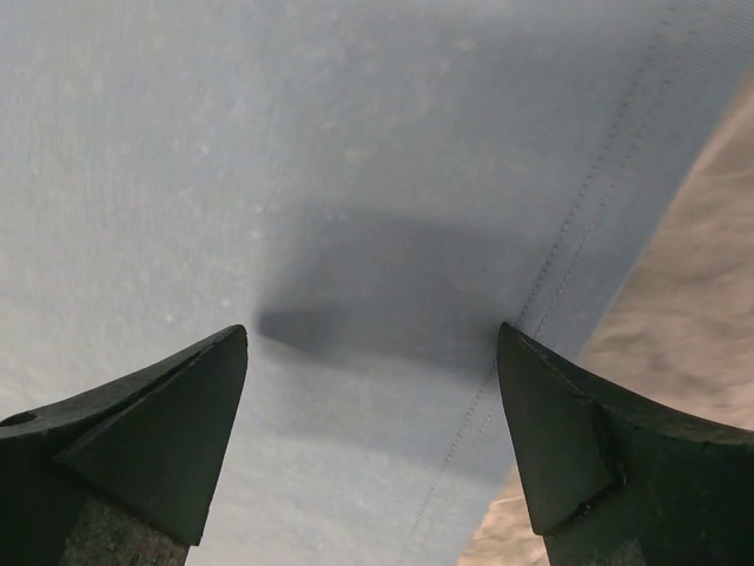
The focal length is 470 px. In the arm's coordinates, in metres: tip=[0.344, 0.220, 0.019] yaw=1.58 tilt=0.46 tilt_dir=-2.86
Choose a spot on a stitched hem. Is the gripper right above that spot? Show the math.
Stitched hem: pixel (589, 201)
Where the gripper would land: (372, 330)
Offset right in the image: about 0.061 m
Offset up in the image: about 0.045 m
Image right, in the arm's axes = (cos(yaw), sin(yaw)) = (cos(1.58), sin(1.58)) = (-0.009, 1.000)
Image up, in the arm's axes = (-sin(yaw), cos(yaw)) = (-1.000, -0.009)
Move = offset right * image right + offset up * image up = 0.061 * (-0.009, 1.000) + 0.045 * (-1.000, -0.009) = (-0.046, 0.061) m
Target = tip + move = (0.344, 0.220) + (-0.046, 0.061) = (0.298, 0.281) m
Distance to move = sqrt((-0.046)^2 + 0.061^2) = 0.076 m
Lined up (within 0.02 m)? 0.076 >= 0.02, so no
